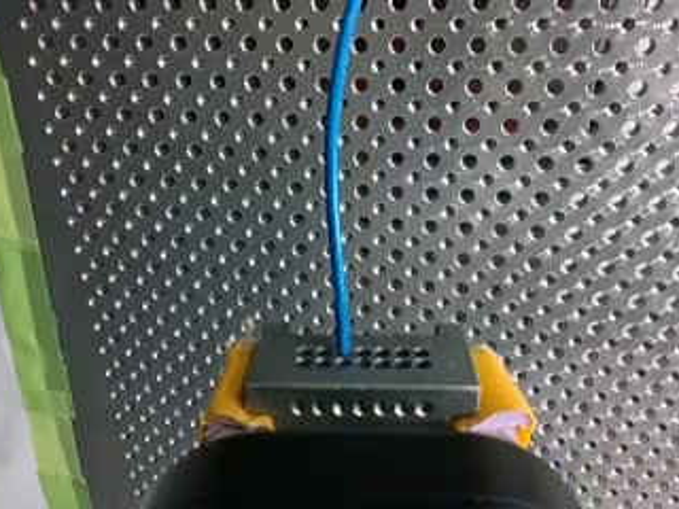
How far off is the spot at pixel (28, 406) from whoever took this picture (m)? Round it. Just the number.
0.51

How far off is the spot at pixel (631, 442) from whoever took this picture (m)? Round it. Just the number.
0.41

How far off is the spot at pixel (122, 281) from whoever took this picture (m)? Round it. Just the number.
0.43

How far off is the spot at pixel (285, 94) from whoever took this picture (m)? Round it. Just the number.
0.36

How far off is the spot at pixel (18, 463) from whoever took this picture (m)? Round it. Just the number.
0.54

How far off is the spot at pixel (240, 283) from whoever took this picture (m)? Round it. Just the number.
0.42

